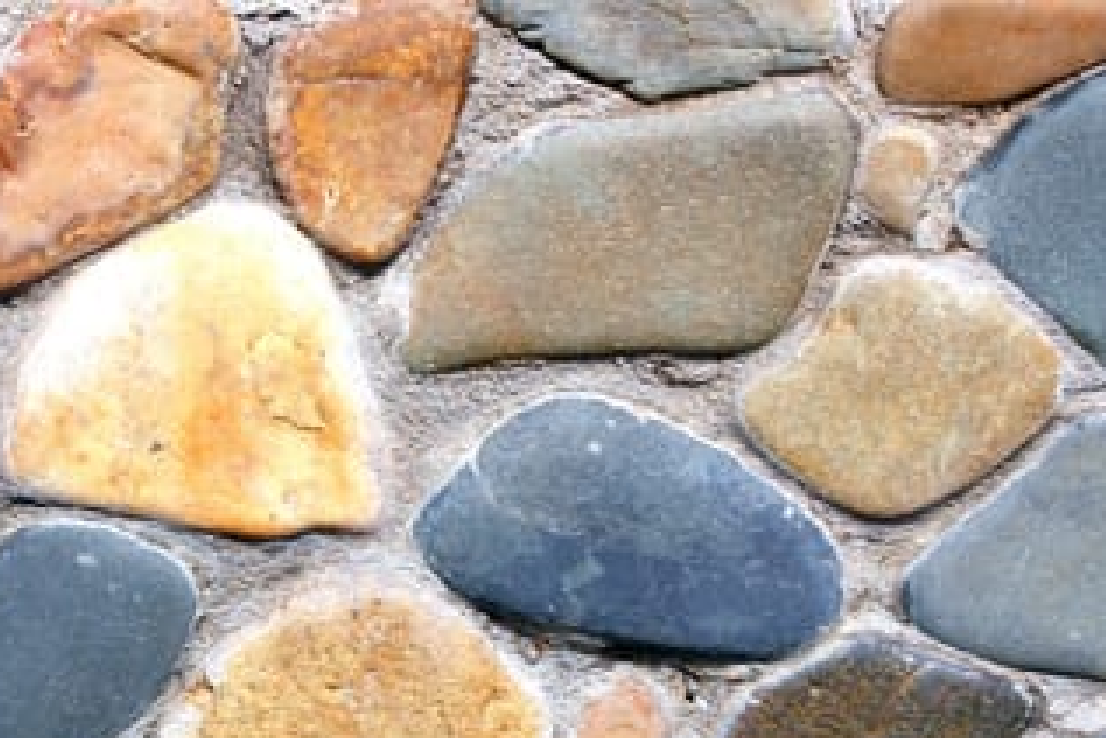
**Question:** Let me know whether the tan stone at [355, 722] is farther from the camera than 300 cm. (Y/N)
**Answer:** N

**Question:** Let me know whether point [481, 82] is farther from the camera than 90 cm. (Y/N)
**Answer:** Y

**Question:** Let me know whether point [533, 64] is farther from the camera than 70 cm. (Y/N)
**Answer:** Y

**Question:** Let me know whether point [652, 676] is farther from the camera than 80 cm. (Y/N)
**Answer:** Y

**Question:** Let me know whether point [533, 708] is farther from the camera than 120 cm. (Y/N)
**Answer:** Y

**Question:** So how far is the tan stone at [355, 722] from point [533, 708]? Use cm. Digits only.
**Answer:** 8

